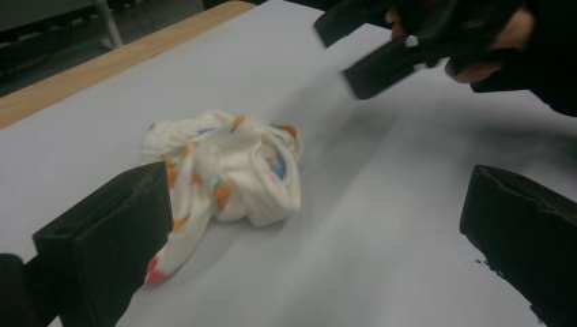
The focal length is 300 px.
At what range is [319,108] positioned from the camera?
12.78 inches

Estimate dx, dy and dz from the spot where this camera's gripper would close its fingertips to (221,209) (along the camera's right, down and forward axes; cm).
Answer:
(-5.6, 2.4, 8.9)

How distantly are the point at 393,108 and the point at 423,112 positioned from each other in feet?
0.108

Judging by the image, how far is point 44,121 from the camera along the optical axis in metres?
0.294

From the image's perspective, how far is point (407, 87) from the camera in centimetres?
35.9

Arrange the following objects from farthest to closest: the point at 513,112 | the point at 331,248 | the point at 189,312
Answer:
the point at 513,112 > the point at 331,248 > the point at 189,312

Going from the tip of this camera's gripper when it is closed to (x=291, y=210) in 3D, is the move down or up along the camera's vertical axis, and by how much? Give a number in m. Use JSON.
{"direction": "down", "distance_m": 0.025}

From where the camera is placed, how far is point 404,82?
367 mm

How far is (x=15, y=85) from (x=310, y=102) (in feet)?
5.855

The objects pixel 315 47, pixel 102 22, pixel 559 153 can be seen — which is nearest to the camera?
pixel 559 153

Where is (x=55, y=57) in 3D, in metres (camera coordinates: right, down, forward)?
(-1.294, -0.587, 1.623)

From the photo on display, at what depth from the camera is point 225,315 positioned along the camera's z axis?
178mm

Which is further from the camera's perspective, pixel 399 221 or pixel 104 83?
pixel 104 83

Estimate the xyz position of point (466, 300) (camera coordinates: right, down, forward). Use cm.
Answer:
(11.5, 8.9, 19.1)

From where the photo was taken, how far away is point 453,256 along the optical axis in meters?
0.211

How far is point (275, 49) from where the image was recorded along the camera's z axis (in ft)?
1.357

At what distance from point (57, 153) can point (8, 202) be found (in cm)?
5.5

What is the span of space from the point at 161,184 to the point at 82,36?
6.883ft

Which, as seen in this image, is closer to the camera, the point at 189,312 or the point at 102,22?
the point at 189,312

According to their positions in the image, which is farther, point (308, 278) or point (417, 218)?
point (417, 218)

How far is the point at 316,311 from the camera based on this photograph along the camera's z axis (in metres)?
0.182

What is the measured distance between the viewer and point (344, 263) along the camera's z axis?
20.4cm

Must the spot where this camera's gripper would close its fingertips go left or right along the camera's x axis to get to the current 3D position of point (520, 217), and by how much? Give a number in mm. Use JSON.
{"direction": "right", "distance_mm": 44}

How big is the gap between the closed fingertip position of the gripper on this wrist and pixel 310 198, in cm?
12.9

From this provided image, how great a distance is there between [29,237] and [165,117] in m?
0.150

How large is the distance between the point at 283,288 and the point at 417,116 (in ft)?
0.768

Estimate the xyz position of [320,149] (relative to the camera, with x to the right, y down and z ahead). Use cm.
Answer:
(3.0, -1.4, 28.1)
